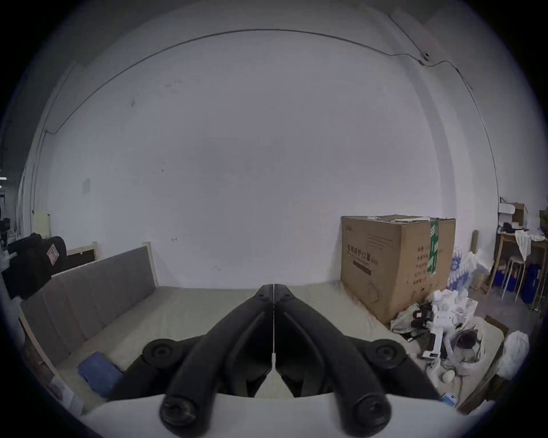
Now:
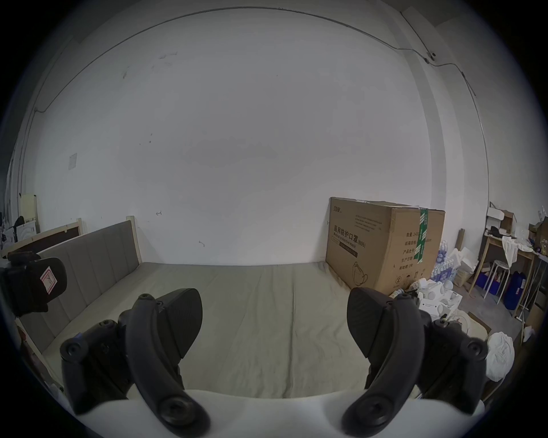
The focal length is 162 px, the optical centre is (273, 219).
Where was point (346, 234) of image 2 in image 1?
[359, 253]
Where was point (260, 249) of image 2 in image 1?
[275, 272]
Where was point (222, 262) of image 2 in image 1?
[238, 286]
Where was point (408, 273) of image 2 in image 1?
[422, 287]
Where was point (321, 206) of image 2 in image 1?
[332, 225]
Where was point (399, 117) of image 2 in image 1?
[402, 126]
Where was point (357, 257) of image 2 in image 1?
[371, 275]
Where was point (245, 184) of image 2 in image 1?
[257, 209]
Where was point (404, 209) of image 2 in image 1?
[413, 225]
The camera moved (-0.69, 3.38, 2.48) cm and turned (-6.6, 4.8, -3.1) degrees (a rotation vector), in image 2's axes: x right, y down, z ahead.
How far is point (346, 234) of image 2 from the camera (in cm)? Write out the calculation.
Same point in image 1: (359, 253)
Lens distortion: too large to triangulate
Depth ~ 91.4 cm
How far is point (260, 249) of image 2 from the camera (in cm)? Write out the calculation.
Same point in image 1: (275, 272)
Lens distortion: small
Without the rotation = (275, 272) rotated by (6.6, -4.8, 3.1) degrees = (259, 252)
Shift in y = 252 - 249 = 3 px, too small to triangulate
Depth ~ 112.9 cm
